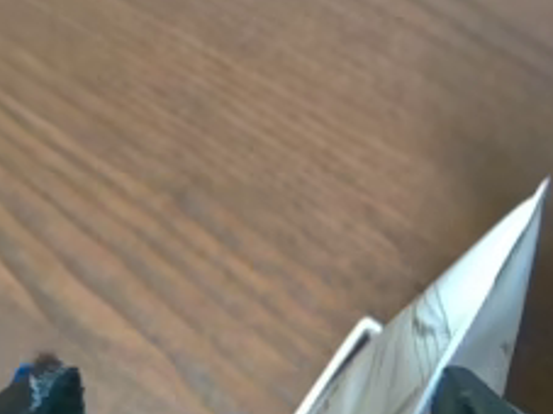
Prompt: The point at (x=118, y=193) is how far from the camera? [mm]
Response: Relative to the camera, the point at (x=118, y=193) sits at a depth of 334 mm.

Prompt: In this picture, how far from the camera is the point at (x=101, y=64)? [mm]
Response: In camera coordinates, the point at (x=101, y=64) has a depth of 356 mm.

Prompt: The point at (x=101, y=64) from the point at (x=1, y=205), distance? [mm]
Response: The distance from the point at (x=101, y=64) to the point at (x=1, y=205) is 78 mm.

Prompt: Quick one: depth of the point at (x=1, y=205)? [mm]
Response: Seen from the camera, the point at (x=1, y=205) lies at a depth of 336 mm.

Prompt: I'd like to know the distance between the point at (x=118, y=193) and the point at (x=398, y=23). [mm]
Response: The direct distance between the point at (x=118, y=193) and the point at (x=398, y=23) works out to 146 mm.

Prompt: How far away does the point at (x=132, y=235) sit from the point where this was shot? [mm]
Response: The camera sees the point at (x=132, y=235) at a depth of 328 mm.

